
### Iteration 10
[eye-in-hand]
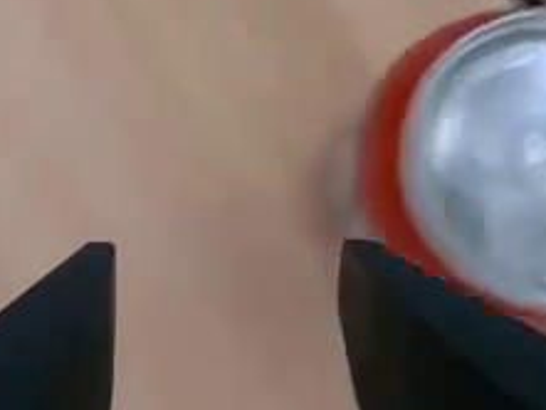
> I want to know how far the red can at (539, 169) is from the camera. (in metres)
around 0.152 m
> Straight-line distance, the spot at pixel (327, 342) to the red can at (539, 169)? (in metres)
around 0.134 m
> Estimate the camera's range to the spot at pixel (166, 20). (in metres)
around 0.275 m
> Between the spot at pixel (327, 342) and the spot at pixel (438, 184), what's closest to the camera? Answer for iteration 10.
the spot at pixel (438, 184)

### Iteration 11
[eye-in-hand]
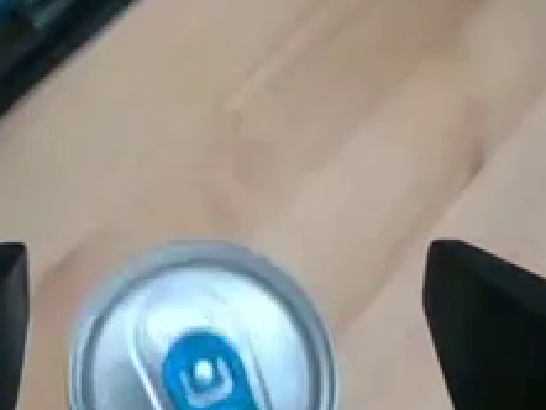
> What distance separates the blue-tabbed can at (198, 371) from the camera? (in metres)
around 0.152 m
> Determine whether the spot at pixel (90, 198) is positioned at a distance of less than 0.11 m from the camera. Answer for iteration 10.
no
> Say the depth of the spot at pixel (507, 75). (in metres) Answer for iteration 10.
around 0.154 m
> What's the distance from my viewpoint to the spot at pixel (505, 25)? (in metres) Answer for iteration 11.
around 0.356 m
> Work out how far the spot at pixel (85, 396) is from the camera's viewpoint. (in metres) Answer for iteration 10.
around 0.082 m
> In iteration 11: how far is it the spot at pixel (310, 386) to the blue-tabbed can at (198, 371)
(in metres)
around 0.023 m
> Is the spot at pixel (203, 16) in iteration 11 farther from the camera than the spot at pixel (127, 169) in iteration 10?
yes
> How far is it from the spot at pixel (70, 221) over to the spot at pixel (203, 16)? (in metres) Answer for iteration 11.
around 0.104 m
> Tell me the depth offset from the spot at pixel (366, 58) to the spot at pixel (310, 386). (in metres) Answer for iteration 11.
around -0.177 m
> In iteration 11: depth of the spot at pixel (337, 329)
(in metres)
around 0.301 m
